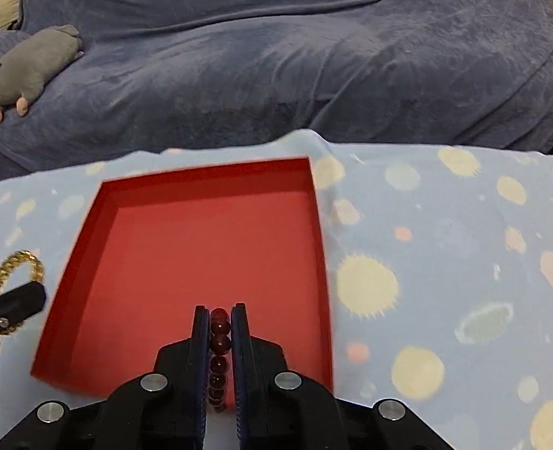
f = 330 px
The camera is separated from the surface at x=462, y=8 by 793 millimeters.
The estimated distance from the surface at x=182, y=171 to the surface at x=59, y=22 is 1354 millimeters.
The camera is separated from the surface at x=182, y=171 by 354 millimeters.
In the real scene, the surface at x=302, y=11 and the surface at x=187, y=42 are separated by 396 millimeters, point to point.
